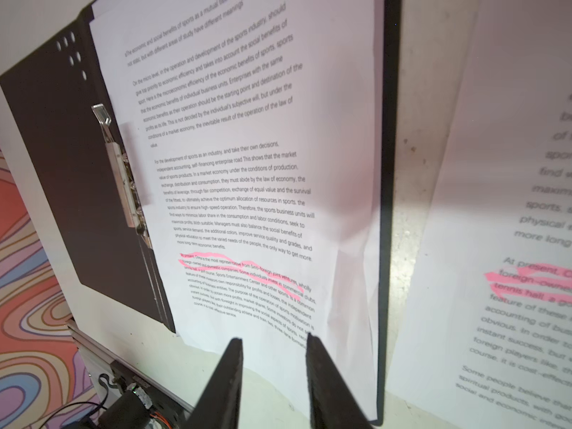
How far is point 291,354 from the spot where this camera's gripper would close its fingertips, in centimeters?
12.1

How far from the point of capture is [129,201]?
0.670 ft

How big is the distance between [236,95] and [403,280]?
14.4 centimetres

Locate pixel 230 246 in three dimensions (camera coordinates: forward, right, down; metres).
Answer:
(0.194, -0.046, 0.025)

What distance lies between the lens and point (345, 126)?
0.127 m

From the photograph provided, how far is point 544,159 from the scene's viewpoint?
0.100 metres

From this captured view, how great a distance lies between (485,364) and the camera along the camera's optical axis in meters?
0.134

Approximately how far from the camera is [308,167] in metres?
0.143

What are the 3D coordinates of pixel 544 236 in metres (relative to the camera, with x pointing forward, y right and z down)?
(0.108, 0.108, 0.009)

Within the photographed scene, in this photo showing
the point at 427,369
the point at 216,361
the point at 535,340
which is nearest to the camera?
the point at 535,340

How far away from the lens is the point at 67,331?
0.538 m

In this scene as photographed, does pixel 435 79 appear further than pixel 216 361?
No

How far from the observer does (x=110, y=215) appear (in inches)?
10.82

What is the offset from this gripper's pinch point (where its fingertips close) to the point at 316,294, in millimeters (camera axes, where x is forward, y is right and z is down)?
(75, 27, 2)

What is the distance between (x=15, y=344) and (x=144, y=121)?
60.9 centimetres

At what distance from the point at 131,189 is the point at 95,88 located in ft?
0.307

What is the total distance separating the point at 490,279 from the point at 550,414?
0.072 metres

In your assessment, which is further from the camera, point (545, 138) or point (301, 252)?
point (301, 252)

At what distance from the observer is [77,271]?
388 millimetres

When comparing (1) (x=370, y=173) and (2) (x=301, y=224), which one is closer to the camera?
(1) (x=370, y=173)

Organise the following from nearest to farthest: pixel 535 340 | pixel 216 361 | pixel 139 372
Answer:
pixel 535 340 → pixel 216 361 → pixel 139 372

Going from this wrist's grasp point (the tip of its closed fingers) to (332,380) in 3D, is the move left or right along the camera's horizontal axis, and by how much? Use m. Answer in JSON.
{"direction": "right", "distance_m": 0.020}

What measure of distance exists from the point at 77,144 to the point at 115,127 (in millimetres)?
97

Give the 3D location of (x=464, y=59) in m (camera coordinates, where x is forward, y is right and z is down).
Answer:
(0.101, 0.071, -0.059)

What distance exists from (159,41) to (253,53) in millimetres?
80

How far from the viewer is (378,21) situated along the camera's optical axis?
108mm

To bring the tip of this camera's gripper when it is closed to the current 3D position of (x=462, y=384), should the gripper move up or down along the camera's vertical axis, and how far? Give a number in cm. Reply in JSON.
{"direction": "down", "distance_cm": 4.0}
